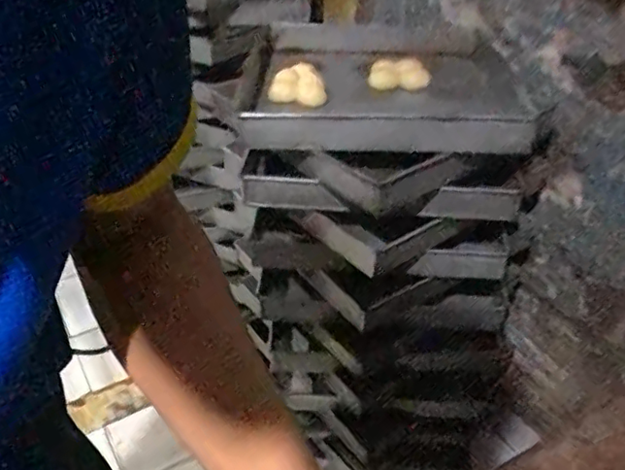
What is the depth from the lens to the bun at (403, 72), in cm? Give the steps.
Edges: (368, 74), (430, 75)
True span across the view ~ 12.1 cm
Span in the image = sqrt((430 - 368)**2 + (75 - 74)**2) = 62 px
Focal length ~ 600 px
Distance = focal length * true span / span in the image = 600 * 12.1 / 62 = 117.1 cm
